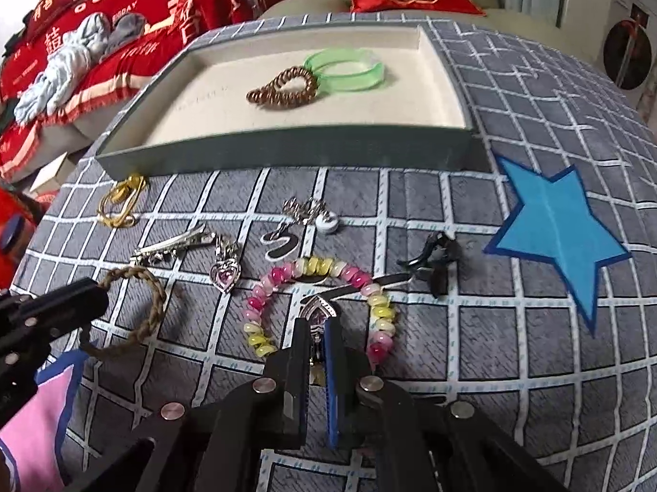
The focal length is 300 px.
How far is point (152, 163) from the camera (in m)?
0.198
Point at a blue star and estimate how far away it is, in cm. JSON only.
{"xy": [552, 225], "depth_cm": 14.2}
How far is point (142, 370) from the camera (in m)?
0.136
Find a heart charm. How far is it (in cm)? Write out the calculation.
Pixel: (226, 270)
Endpoints: (215, 286), (235, 260)
Size in pixels = √((235 - 215)² + (286 - 260)²) = 33 px
Real size ≈ 1.8 cm
Depth = focal length · real size / size in pixels = 300 · 1.8 / 33 = 16.4 cm
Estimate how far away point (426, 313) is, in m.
0.132
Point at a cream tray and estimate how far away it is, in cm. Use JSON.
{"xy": [194, 121], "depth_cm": 24.1}
